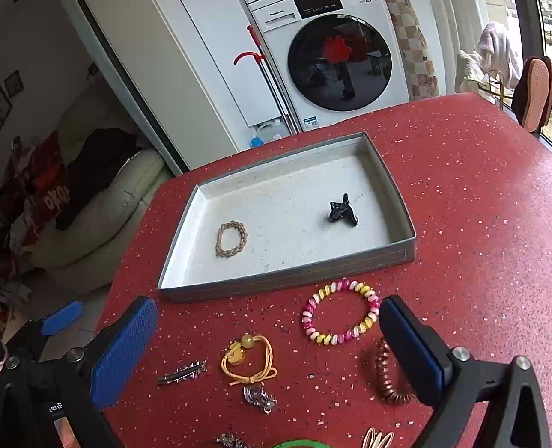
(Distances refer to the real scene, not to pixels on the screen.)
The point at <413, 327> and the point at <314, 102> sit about 1280 millimeters from each other.
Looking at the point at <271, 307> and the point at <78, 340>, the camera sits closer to the point at <271, 307>.
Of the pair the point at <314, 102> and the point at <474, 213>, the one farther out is the point at <314, 102>.
